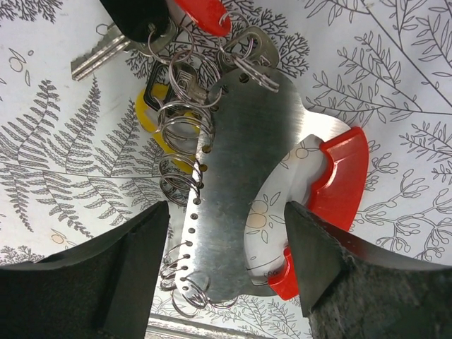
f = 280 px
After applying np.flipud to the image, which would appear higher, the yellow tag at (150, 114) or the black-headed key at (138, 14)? the yellow tag
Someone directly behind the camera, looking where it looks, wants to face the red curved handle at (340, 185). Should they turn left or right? right
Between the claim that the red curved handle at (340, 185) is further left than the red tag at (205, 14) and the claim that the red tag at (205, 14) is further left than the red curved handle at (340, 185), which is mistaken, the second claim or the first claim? the first claim
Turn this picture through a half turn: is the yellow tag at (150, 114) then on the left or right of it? right
